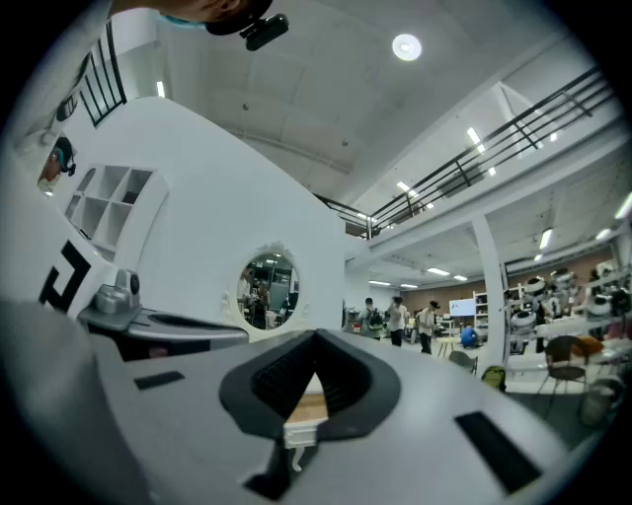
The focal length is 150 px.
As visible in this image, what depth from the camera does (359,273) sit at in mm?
4618

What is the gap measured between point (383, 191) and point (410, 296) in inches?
152.94

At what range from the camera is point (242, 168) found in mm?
1162

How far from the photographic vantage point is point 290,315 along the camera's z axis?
107.8 centimetres

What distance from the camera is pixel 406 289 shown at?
501.7 cm

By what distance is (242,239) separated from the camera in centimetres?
104.8

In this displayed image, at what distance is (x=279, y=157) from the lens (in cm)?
427.8

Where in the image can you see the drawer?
(304,413)

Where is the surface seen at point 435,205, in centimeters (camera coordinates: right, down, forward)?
(195.8, -81.6, 202.2)

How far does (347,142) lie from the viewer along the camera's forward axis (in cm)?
361.0

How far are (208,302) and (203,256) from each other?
0.319 meters

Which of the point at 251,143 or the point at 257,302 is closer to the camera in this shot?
the point at 257,302

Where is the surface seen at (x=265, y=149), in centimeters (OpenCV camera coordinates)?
(-165.0, -334.1, 400.3)

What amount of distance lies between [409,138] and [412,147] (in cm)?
22.5

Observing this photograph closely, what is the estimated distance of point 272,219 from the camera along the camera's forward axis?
1177mm

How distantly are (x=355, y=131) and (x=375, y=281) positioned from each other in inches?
176.52

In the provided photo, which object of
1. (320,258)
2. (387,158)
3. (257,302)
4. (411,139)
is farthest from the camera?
(387,158)

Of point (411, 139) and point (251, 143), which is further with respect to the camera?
point (251, 143)
